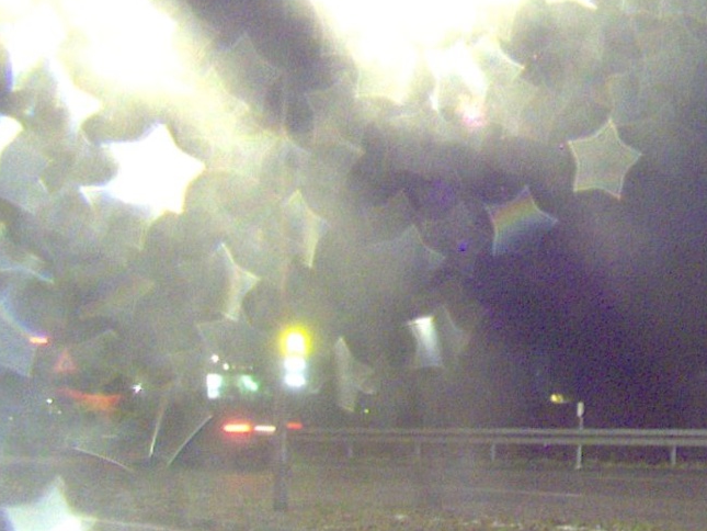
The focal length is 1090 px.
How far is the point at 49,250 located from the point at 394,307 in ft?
53.7

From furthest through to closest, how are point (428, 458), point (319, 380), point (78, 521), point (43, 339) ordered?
point (319, 380) > point (43, 339) > point (428, 458) > point (78, 521)

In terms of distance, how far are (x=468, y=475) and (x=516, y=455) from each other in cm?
599

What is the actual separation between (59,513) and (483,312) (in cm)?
4169

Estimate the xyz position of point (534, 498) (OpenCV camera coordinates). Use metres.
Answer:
(2.44, 3.05, 14.36)

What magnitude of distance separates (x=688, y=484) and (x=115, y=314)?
2156 cm

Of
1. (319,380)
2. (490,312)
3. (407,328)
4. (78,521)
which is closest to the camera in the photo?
(78,521)

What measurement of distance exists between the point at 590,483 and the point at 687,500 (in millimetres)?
3911

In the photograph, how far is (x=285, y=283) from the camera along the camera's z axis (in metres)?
12.6

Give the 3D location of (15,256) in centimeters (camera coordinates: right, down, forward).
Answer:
(-961, -15, 3358)

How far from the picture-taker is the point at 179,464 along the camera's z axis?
2262 centimetres

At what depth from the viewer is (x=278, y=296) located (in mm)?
12588

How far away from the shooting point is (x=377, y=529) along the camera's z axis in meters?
10.4

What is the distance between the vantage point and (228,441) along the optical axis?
21.7 meters

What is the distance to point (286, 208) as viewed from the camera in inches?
501

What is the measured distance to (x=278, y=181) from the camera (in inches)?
498

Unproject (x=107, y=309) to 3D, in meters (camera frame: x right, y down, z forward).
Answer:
(-7.19, 1.37, 33.99)

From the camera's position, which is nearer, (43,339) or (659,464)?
(659,464)

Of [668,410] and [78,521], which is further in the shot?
[668,410]

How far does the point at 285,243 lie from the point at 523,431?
15195mm

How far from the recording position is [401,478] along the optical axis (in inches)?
767

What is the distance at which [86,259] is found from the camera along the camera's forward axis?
34.0 meters

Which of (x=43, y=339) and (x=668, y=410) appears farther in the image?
(x=43, y=339)
